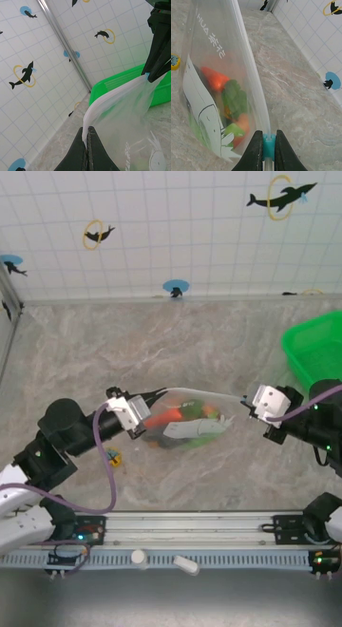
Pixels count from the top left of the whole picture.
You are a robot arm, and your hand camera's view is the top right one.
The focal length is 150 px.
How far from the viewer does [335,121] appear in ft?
1.838

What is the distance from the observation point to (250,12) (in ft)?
2.579

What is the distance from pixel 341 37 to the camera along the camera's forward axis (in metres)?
0.611

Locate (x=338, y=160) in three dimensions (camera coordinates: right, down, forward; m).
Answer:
(0.257, 0.236, 0.461)

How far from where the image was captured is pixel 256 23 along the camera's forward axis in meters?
0.742

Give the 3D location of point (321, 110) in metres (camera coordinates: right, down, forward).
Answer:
(0.248, 0.095, 0.565)

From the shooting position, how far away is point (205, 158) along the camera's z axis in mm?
332

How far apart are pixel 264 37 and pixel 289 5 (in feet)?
0.933

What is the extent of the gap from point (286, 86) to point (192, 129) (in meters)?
0.344

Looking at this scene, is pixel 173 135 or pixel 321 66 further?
pixel 321 66

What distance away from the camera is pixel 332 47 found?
0.648m

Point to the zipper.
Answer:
(269, 146)

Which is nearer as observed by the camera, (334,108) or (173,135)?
(173,135)

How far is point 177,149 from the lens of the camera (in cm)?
32.2

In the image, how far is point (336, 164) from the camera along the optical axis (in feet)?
1.474

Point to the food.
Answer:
(231, 102)

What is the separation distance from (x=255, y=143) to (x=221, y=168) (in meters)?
0.308

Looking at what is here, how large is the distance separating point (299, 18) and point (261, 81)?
1.517 ft

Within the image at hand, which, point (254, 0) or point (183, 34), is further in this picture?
point (254, 0)
